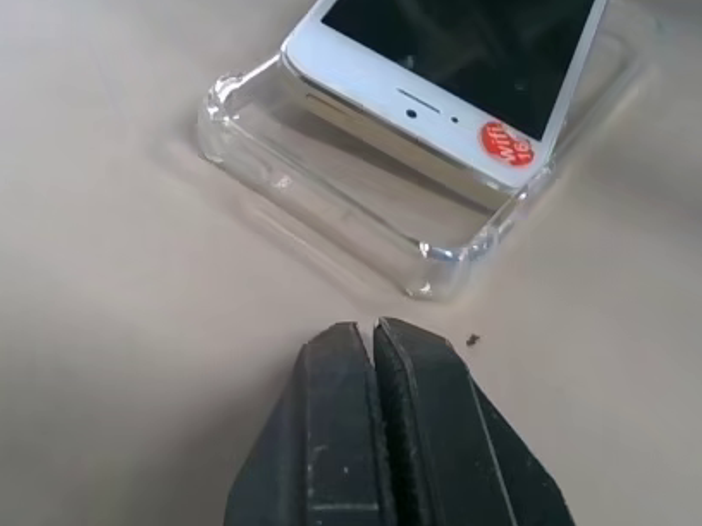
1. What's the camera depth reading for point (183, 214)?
Approximately 11.8 centimetres.
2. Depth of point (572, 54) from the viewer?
Approximately 15.1 centimetres.
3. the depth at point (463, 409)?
Approximately 7.1 centimetres.
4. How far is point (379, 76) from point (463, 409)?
Approximately 7.8 centimetres.
